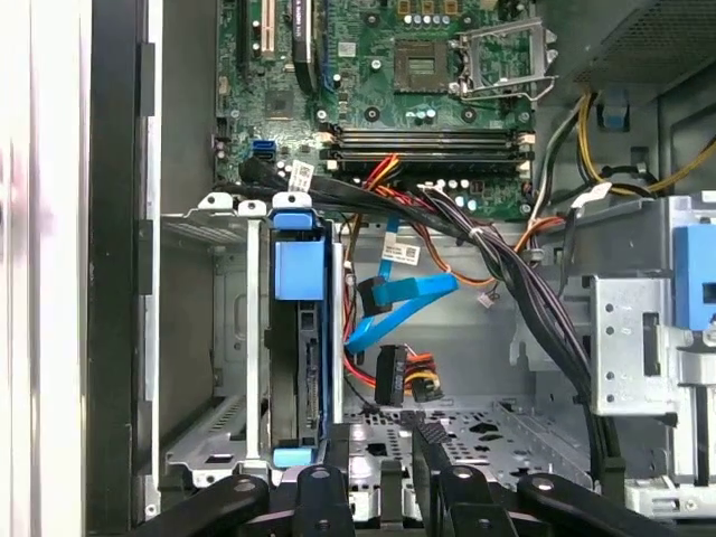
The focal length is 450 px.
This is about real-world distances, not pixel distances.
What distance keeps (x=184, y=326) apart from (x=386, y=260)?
13.8 centimetres

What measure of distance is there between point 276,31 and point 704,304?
328 millimetres

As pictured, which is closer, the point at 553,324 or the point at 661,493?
the point at 661,493

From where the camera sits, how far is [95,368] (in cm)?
18.0

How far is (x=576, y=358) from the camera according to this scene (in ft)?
0.75

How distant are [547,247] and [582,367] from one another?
4.34 inches

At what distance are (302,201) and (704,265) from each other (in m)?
0.17

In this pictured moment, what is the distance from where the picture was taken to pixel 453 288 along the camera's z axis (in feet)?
0.64

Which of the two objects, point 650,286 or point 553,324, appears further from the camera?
point 553,324

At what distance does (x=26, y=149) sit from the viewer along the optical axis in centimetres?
35.6

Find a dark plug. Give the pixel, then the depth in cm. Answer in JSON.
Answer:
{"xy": [392, 375], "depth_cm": 17.5}

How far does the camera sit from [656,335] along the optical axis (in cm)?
19.6

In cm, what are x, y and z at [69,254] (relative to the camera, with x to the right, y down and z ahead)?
(-23.1, -1.5, 35.6)

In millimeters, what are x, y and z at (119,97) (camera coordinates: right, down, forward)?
(-98, -73, 182)

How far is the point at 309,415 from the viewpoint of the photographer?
20.2 centimetres

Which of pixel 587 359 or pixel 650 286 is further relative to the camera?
pixel 587 359

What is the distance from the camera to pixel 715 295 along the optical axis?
0.19 meters

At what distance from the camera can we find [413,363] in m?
0.20

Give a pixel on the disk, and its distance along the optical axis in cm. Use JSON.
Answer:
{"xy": [300, 337], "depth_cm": 20.3}
